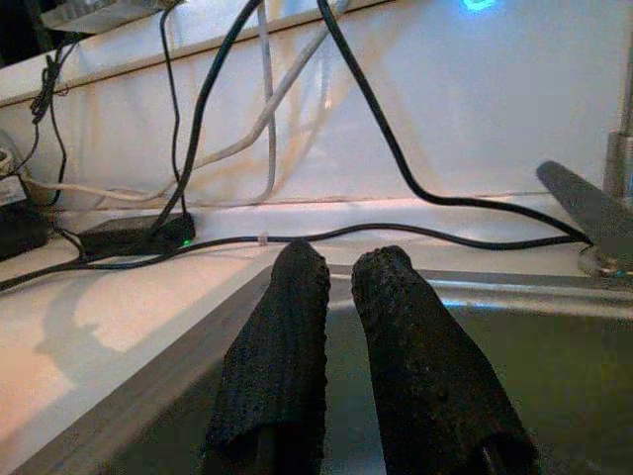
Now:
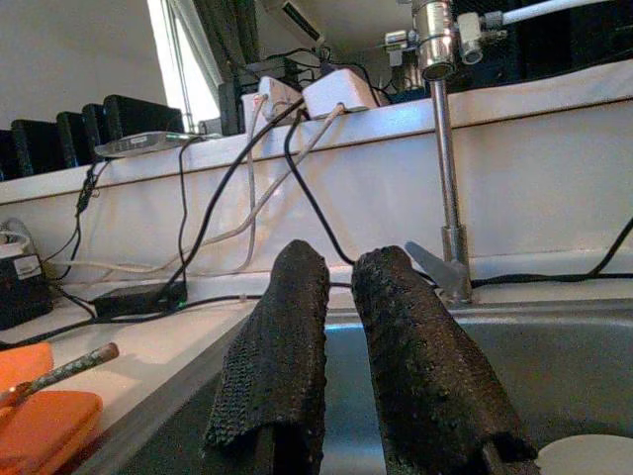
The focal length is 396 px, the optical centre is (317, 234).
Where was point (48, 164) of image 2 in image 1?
[25, 56]
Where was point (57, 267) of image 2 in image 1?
[46, 191]
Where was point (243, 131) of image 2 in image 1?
out of view
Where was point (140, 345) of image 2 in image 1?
[113, 311]
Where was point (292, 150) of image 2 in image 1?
[333, 1]
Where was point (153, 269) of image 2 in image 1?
[149, 196]
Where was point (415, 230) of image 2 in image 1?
[544, 143]
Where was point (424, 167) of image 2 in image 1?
[582, 22]
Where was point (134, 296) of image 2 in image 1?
[124, 232]
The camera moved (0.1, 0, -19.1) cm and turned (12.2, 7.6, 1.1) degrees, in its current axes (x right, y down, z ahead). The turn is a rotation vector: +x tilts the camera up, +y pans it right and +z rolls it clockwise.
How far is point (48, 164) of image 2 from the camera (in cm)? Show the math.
Same point in image 1: (25, 56)
Lens distortion: small
Without the rotation = (25, 56) rotated by (-12.2, -7.6, -1.1) degrees = (-42, 142)
Shift in x = -42 - 48 = -90 px
Pixels from centre = -42 - 317 = -359 px
Depth = (focal length · move right - pixels from centre · move ahead) / shift = (396 · 0.1 - (-359) · (-19.1)) / (-90) = (39.6 - 6856.9) / (-90) = -6817.3 / (-90) = 75.7 cm
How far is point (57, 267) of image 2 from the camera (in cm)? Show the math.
Same point in image 1: (46, 191)
Lens distortion: small
Without the rotation = (46, 191) rotated by (-12.2, -7.6, -1.1) degrees = (-40, 282)
Shift in x = -40 - 57 = -97 px
Pixels from centre = -40 - 317 = -357 px
Depth = (focal length · move right - pixels from centre · move ahead) / shift = (396 · 0.1 - (-357) · (-19.1)) / (-97) = (39.6 - 6818.7) / (-97) = -6779.1 / (-97) = 69.9 cm
